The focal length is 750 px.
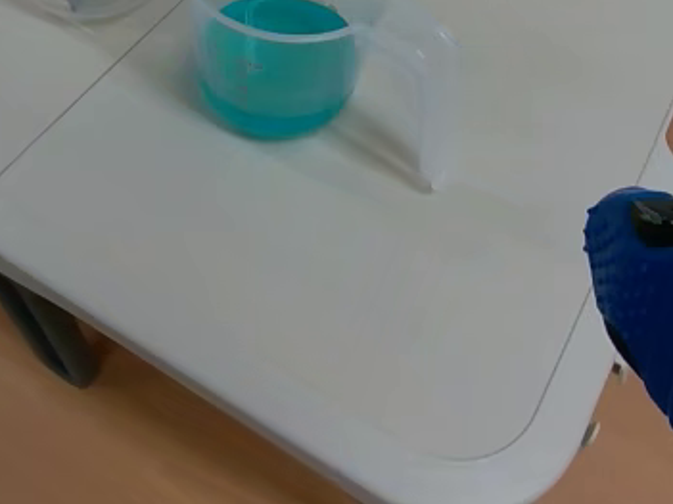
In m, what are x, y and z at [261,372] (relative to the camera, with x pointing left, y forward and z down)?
(0.031, 0.316, 0.049)

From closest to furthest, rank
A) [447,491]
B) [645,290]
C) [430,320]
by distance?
[645,290] → [447,491] → [430,320]

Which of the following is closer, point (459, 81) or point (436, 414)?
point (436, 414)

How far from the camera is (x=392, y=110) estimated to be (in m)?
0.38

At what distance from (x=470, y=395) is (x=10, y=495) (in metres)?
0.34

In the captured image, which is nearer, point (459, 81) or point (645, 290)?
point (645, 290)

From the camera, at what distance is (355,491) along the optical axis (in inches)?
12.01

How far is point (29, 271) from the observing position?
0.33 m

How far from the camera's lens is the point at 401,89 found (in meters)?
0.39

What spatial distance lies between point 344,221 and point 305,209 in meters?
0.02

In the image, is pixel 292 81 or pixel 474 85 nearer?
pixel 292 81

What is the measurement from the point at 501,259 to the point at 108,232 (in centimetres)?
18.0

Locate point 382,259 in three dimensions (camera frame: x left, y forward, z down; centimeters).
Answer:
(-2.1, 34.5, 0.3)

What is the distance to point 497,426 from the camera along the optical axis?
1.031ft

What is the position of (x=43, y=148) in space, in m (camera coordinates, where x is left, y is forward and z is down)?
(0.138, 0.353, -0.049)

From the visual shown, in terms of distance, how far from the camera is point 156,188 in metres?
0.35

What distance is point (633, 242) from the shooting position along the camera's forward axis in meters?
0.10

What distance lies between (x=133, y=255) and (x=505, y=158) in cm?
18.7

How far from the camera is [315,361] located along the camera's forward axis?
0.32m

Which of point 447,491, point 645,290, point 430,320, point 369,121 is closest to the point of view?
point 645,290

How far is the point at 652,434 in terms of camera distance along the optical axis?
1.808ft

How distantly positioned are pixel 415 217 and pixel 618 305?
0.828ft

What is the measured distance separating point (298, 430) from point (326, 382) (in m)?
0.02
